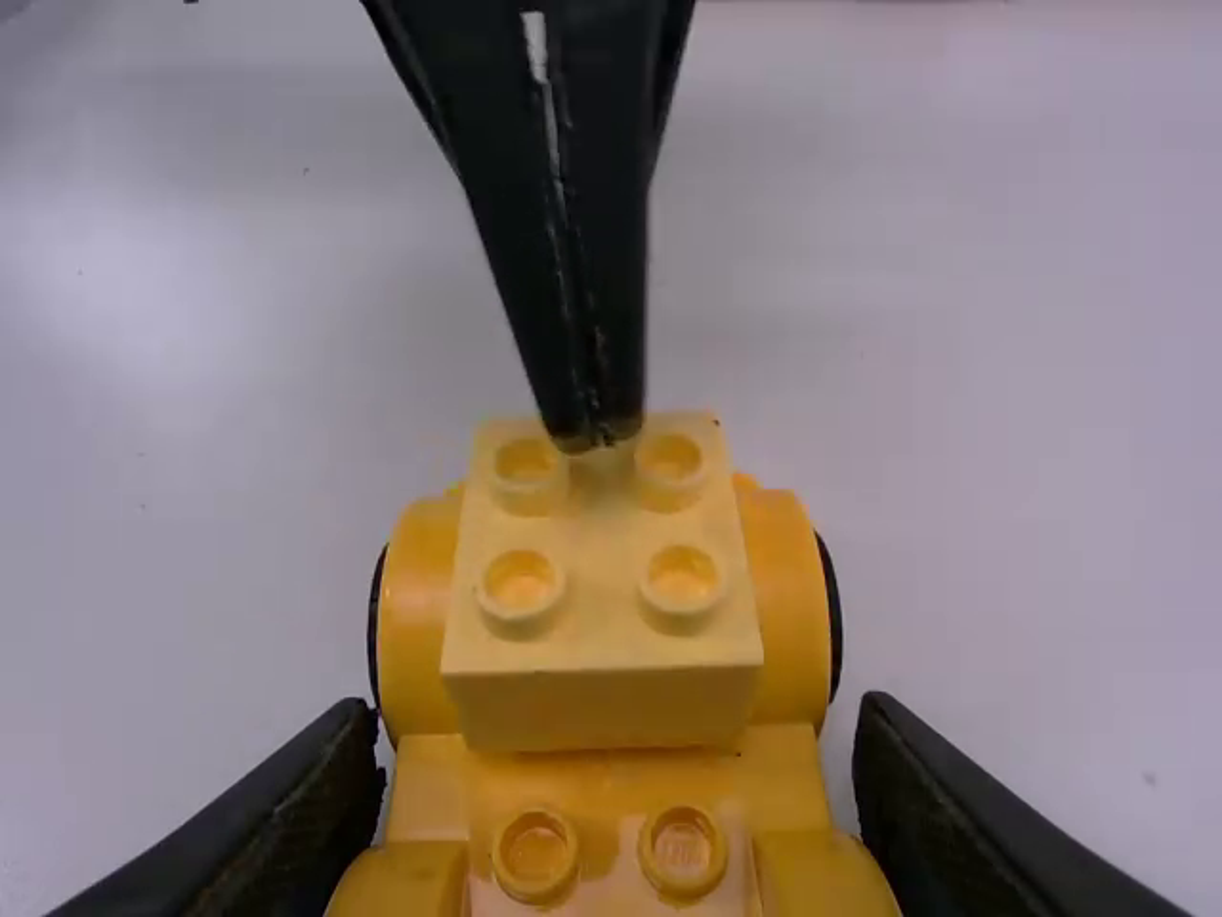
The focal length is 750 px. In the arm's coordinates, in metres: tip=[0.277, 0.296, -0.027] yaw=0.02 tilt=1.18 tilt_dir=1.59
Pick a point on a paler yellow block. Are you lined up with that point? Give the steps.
Paler yellow block: at (602, 660)
Where the gripper would land if it went straight down: (618, 741)
Gap right in the image ≈ -0.002 m
Gap up in the image ≈ 0.000 m
Image right, in the arm's axes = (cos(yaw), sin(yaw)) = (cos(0.02), sin(0.02)) = (1.000, 0.020)
Image up, in the arm's axes = (-sin(yaw), cos(yaw)) = (-0.020, 1.000)
Move = gap right × image right + gap up × image up = -0.002 × (1.000, 0.020) + 0.000 × (-0.020, 1.000) = (-0.002, 0.000) m
Target = tip + move = (0.277, 0.296) + (-0.002, 0.000) = (0.275, 0.296) m
Distance to move = √((-0.002)² + 0.000²) = 0.002 m
Lined up (within 0.02 m)? 0.002 < 0.02, so yes
